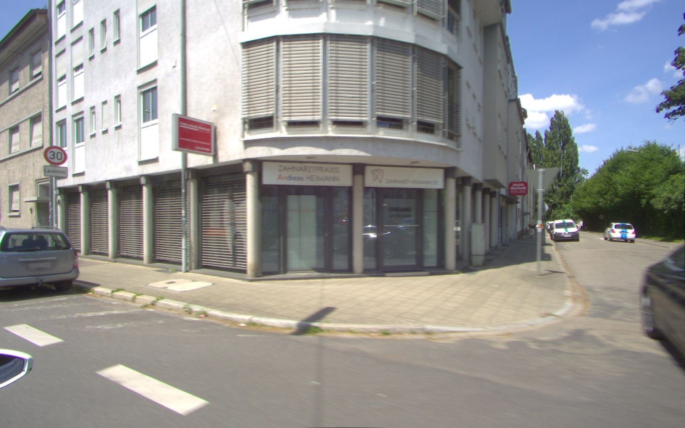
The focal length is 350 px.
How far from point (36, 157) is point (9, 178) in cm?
463

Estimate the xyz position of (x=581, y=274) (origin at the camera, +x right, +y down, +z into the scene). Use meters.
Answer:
(7.36, 1.60, 10.81)

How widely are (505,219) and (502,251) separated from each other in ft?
20.3

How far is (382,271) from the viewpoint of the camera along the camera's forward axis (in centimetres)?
926

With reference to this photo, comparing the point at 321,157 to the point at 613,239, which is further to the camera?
the point at 613,239

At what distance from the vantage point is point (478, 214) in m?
13.5

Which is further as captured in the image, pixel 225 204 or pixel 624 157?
pixel 624 157

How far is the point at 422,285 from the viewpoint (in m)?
7.99

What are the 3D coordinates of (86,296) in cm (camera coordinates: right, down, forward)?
(-548, 156, 748)

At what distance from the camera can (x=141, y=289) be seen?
297 inches

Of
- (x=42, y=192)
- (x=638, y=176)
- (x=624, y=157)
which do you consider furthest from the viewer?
(x=624, y=157)

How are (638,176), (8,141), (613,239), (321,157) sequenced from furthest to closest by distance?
(638,176) → (613,239) → (8,141) → (321,157)

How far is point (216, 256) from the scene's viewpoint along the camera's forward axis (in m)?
9.55

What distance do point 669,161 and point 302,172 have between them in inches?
1500

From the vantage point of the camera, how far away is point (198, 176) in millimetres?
9744

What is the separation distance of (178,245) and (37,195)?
9786 millimetres

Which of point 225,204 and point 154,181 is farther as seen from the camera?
point 154,181

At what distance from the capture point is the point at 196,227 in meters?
9.73

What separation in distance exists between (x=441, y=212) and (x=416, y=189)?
95 cm

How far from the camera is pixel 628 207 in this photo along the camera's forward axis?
129 ft

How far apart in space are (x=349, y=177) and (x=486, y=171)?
22.5ft

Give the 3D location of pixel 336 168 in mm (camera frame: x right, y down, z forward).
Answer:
(-158, -1264, 8793)

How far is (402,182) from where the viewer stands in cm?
917
